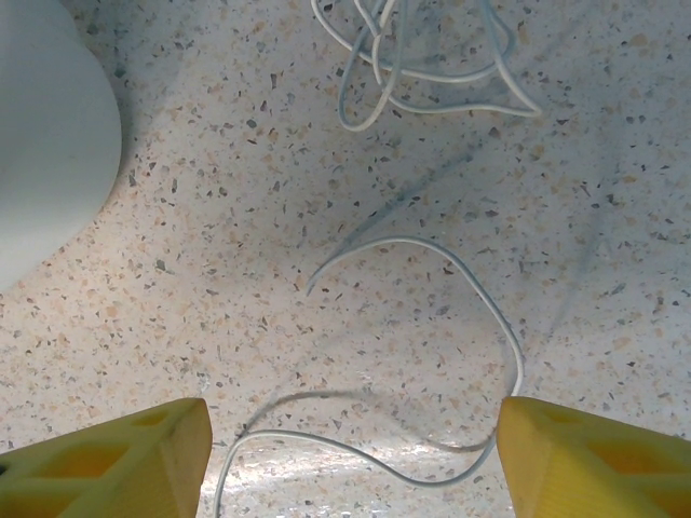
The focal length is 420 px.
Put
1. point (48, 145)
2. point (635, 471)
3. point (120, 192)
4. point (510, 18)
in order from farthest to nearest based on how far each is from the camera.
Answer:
1. point (120, 192)
2. point (510, 18)
3. point (48, 145)
4. point (635, 471)

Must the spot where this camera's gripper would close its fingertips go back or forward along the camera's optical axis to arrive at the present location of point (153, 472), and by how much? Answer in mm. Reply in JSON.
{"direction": "back", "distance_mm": 23}

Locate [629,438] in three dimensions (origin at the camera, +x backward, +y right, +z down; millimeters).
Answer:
(-71, 48, 30)

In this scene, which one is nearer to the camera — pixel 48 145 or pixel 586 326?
pixel 48 145

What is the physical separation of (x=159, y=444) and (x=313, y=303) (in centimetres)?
7.5

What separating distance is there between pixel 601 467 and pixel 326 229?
0.322ft

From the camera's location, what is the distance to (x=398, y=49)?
130 mm

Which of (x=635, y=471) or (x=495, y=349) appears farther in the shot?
(x=495, y=349)

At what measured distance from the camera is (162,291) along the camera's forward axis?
0.150m

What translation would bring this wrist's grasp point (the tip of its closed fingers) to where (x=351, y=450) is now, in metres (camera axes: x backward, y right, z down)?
(-0.051, 0.000, 0.030)

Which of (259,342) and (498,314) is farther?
(259,342)

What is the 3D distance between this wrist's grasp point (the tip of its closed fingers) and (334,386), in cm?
5.2

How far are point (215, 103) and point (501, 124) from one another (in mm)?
92

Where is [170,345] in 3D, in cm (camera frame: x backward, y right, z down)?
(-15.2, -6.4, 3.0)

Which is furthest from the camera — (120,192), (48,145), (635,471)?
(120,192)

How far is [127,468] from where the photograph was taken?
0.209 ft

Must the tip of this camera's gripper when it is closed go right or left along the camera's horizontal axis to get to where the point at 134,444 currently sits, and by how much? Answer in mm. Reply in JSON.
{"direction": "left", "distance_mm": 38}

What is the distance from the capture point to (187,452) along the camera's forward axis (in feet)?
0.274

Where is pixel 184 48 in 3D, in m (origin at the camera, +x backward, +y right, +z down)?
(-0.140, -0.054, -0.072)

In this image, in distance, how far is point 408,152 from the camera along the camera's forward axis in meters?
0.133

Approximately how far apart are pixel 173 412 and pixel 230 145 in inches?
3.55

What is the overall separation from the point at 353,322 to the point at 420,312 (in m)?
0.022

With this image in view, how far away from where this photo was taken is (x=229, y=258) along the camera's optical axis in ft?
0.475

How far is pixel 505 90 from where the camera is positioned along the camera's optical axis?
127 millimetres

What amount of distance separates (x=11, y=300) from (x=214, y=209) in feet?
0.297

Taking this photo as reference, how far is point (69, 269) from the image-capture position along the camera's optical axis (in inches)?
6.08

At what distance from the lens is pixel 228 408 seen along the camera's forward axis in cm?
15.1
